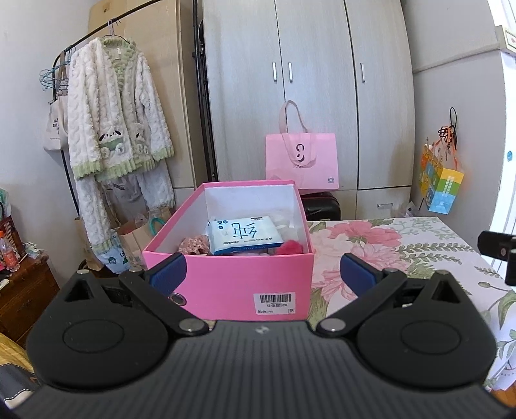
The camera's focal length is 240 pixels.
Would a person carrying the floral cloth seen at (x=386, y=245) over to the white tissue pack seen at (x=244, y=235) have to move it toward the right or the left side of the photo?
left

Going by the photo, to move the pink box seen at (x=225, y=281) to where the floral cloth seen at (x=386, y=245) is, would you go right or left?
right

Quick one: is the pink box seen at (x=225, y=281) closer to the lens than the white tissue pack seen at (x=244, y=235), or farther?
closer

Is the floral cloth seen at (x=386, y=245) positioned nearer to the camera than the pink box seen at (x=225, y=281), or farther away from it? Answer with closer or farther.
farther

